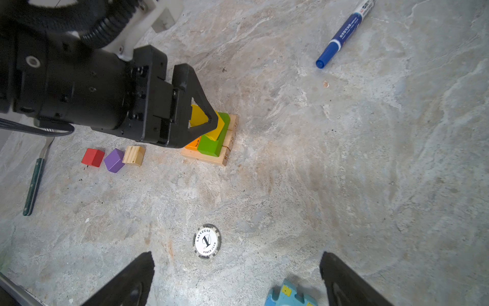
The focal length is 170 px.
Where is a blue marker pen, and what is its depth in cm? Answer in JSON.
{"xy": [355, 18], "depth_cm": 24.9}
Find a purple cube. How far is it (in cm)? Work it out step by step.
Pixel: (112, 161)
Opposite edges: (108, 154), (121, 167)
Apparent size = √((121 − 108)² + (167 − 154)²) = 18 px
True size ≈ 3.3 cm
Depth = focal length × true size / apparent size = 170 × 3.3 / 18 = 31.2 cm
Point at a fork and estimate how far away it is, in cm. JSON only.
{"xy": [39, 163], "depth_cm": 37.9}
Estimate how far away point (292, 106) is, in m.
0.26
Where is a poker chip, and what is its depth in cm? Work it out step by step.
Pixel: (206, 240)
Opposite edges: (192, 241), (220, 241)
Apparent size = 220 − 192 = 28 px
True size ≈ 4.0 cm
Depth = focal length × true size / apparent size = 170 × 4.0 / 28 = 24.3 cm
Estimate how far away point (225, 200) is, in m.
0.24
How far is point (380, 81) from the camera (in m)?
0.23
